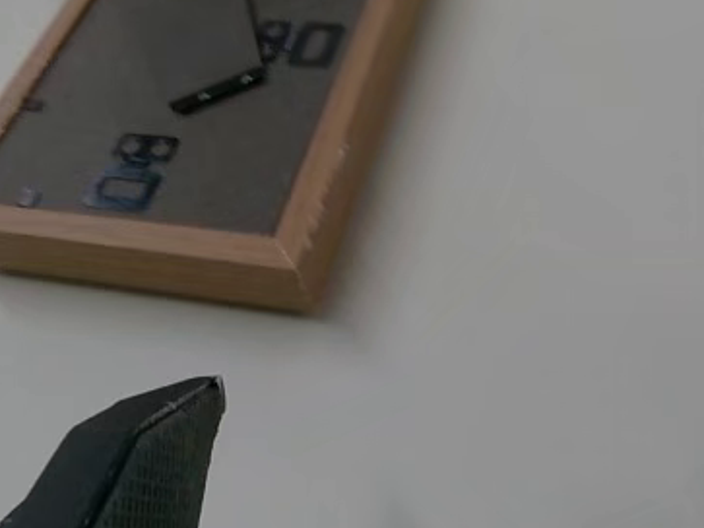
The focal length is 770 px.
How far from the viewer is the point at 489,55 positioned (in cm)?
24.5

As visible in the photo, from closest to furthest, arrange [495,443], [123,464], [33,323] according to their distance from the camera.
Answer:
[123,464] < [495,443] < [33,323]

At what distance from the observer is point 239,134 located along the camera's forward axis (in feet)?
0.70

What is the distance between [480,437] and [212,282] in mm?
79

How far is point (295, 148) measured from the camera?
0.677 ft

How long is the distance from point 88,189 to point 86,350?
0.04m

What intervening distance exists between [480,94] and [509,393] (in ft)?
0.34

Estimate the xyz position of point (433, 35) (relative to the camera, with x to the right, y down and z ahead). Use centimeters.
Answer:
(2.7, -7.4, 25.6)

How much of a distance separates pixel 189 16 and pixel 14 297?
100 millimetres

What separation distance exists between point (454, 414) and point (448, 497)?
2.0 centimetres

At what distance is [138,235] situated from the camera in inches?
7.86

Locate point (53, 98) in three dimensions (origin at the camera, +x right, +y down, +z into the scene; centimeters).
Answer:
(-9.0, -5.0, 24.1)

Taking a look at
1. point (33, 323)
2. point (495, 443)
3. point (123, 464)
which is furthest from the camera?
point (33, 323)

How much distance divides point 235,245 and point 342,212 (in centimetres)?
3.3

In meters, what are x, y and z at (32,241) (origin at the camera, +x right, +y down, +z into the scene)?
(-0.084, -0.006, 0.209)

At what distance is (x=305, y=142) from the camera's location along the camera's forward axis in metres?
0.21

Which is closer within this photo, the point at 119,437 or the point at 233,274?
the point at 119,437

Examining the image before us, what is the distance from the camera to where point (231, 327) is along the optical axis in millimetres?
203

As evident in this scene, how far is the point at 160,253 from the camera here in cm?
19.5

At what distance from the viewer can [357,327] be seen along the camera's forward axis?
0.19 meters

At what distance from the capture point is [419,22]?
26.1 cm

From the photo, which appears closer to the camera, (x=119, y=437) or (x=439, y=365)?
(x=119, y=437)
